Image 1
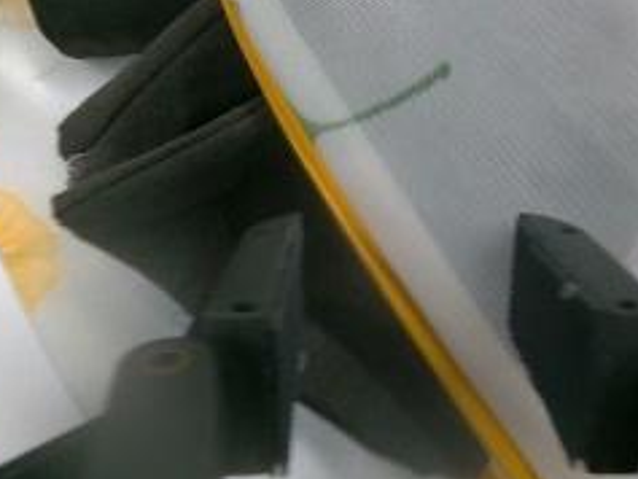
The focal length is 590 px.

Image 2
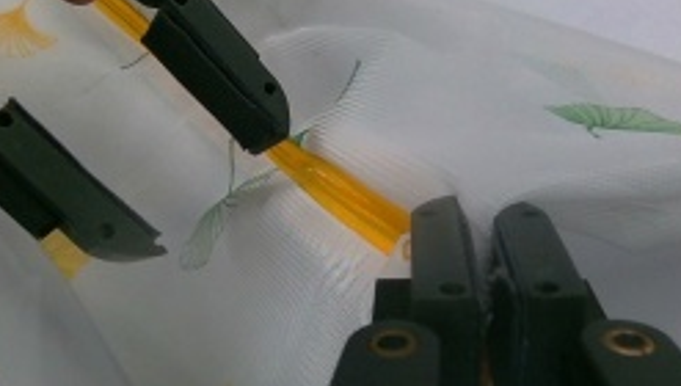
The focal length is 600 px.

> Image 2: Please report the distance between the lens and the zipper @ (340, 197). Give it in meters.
I'd say 0.161 m.
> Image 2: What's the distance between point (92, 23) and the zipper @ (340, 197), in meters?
roughly 0.191 m
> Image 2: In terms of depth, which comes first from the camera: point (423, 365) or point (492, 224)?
Closer: point (423, 365)
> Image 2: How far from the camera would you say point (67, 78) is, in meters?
Depth: 0.282 m.
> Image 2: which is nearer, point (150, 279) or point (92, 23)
Point (150, 279) is nearer the lens.
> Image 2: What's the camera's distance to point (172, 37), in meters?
0.157 m from the camera.
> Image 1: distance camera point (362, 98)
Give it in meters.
Point (362, 98) sits about 0.103 m away.
